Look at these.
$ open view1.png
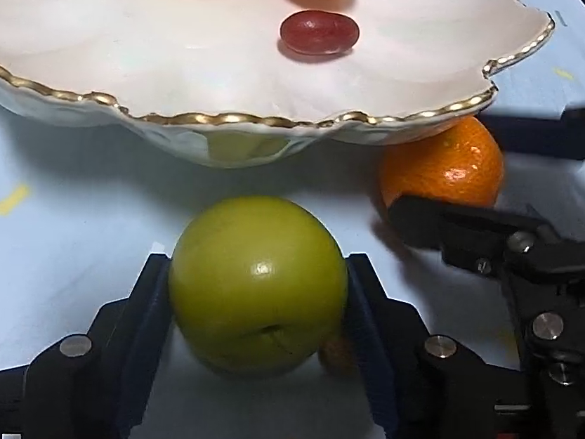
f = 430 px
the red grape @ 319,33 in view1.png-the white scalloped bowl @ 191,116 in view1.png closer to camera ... the white scalloped bowl
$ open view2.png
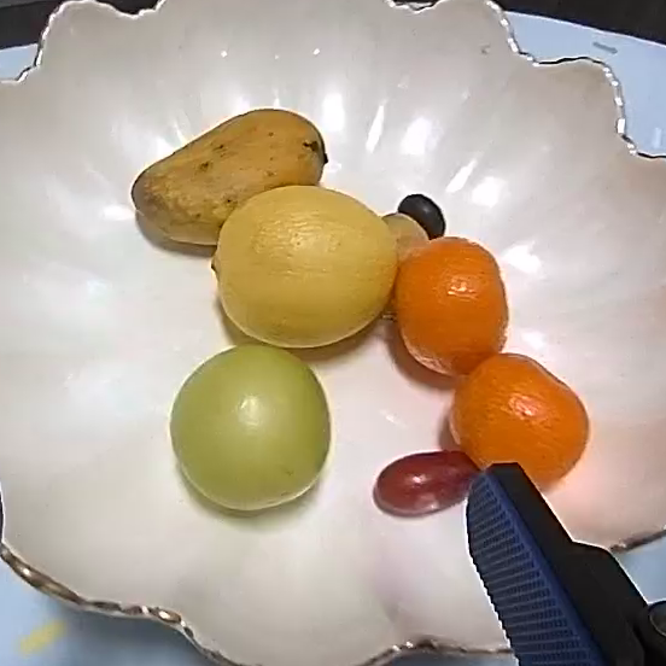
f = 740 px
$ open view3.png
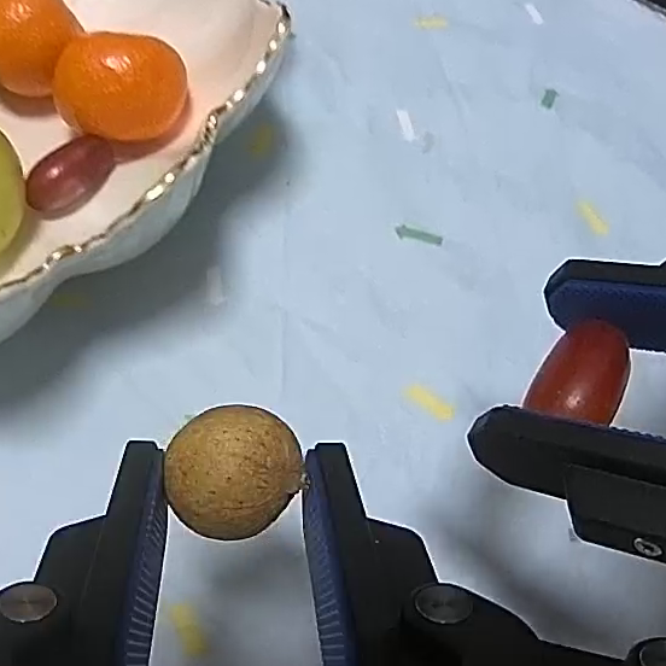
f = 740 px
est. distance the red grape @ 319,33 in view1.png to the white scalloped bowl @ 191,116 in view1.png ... 9.9 centimetres
